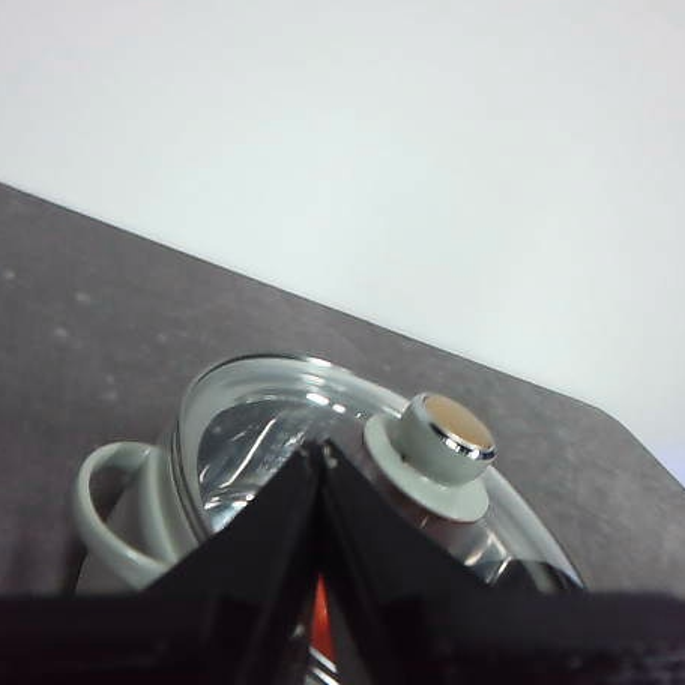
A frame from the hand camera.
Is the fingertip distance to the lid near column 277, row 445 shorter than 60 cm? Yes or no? yes
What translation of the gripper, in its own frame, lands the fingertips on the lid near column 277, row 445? 2.4 cm to the left, 13.9 cm down, 24.3 cm forward
